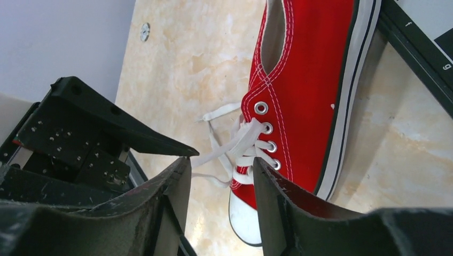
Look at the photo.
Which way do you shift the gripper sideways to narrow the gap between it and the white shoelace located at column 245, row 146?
right

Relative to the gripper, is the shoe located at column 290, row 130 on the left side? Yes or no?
no

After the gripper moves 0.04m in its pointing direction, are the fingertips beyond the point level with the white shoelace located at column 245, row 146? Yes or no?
yes

